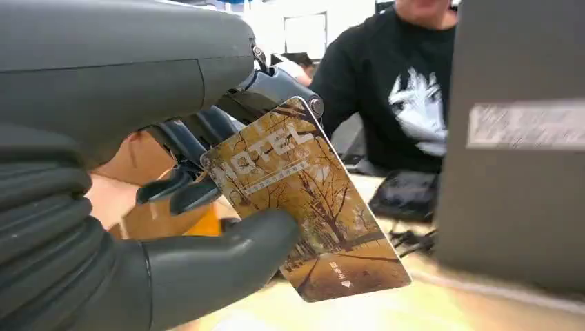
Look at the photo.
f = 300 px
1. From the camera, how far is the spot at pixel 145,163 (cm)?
34.0cm
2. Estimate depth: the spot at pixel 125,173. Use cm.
35.1cm
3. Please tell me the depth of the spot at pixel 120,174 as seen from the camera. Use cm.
35.4cm
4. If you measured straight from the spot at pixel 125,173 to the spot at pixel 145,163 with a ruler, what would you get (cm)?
3.4cm
